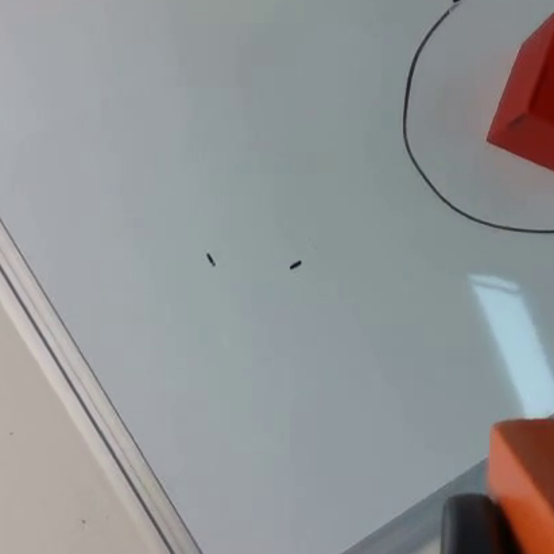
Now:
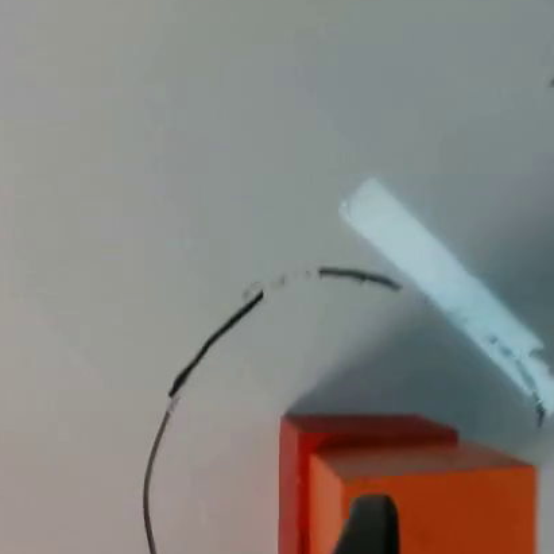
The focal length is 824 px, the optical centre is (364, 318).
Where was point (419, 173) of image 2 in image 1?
out of view
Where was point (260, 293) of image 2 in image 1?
out of view
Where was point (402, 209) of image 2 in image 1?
out of view
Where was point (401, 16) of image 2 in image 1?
out of view
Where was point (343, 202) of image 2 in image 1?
out of view
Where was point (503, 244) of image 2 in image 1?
out of view
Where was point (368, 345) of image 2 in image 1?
out of view
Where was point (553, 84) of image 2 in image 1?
out of view
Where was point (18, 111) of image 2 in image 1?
out of view
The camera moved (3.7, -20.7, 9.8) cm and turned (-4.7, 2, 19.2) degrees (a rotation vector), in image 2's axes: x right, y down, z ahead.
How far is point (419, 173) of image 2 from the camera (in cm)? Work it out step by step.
In image 1: out of view, so can't triangulate
Depth by eye ≈ 30.2 cm
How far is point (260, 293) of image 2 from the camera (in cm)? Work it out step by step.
In image 1: out of view, so can't triangulate
Depth by eye ≈ 29.1 cm
